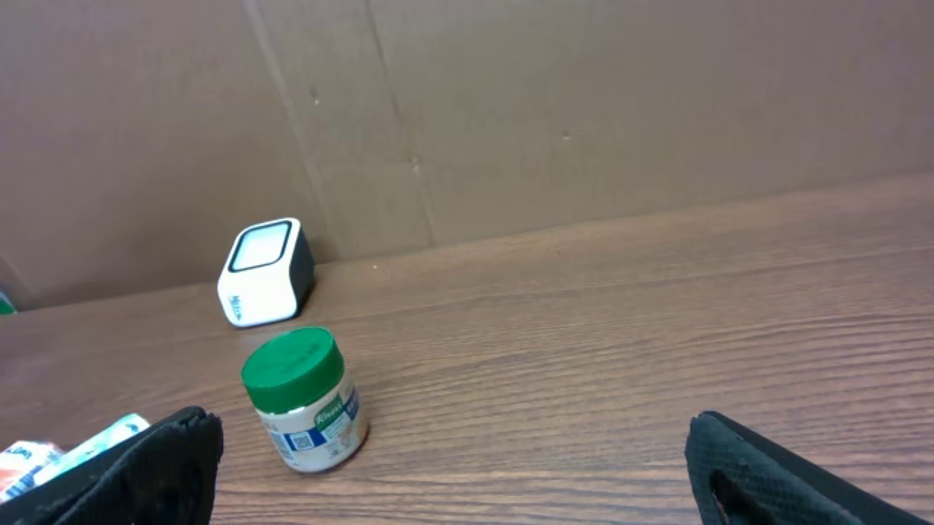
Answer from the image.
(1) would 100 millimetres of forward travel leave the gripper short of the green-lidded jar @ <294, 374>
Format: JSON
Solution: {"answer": true}
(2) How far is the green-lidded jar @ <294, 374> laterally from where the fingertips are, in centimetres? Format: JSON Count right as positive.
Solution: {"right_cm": -11.0}
